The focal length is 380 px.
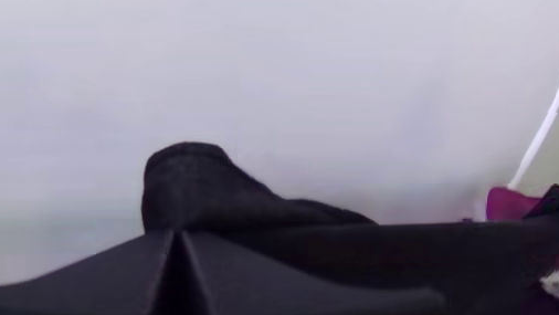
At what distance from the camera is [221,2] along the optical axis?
338 millimetres

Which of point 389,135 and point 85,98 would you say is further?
point 389,135

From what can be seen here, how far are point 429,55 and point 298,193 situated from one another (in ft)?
0.914

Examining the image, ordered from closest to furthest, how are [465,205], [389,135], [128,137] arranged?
[128,137] → [389,135] → [465,205]

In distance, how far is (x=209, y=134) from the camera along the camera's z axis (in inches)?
16.86

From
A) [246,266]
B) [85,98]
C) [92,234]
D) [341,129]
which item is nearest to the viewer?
[246,266]

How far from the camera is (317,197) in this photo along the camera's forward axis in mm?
589

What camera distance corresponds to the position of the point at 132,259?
0.067 m

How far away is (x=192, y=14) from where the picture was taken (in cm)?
33.3

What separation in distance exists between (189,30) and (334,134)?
0.256 metres

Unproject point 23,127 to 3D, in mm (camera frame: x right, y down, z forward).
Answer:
(-253, -28, 319)

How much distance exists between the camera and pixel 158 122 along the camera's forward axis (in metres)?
0.388

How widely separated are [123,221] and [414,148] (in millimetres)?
481

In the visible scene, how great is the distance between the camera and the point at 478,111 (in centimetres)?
67.5

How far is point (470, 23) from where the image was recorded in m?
0.515

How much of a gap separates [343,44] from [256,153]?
0.170 meters

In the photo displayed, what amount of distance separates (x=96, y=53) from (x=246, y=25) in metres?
0.150

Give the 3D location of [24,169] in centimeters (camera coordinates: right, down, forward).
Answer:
(-27.4, 1.7, 34.8)

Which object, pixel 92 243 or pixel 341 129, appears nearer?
pixel 92 243

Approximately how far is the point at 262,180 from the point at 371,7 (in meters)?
0.263

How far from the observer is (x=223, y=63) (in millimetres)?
381

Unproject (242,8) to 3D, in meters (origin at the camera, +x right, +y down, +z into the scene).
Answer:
(-0.031, -0.145, 0.351)
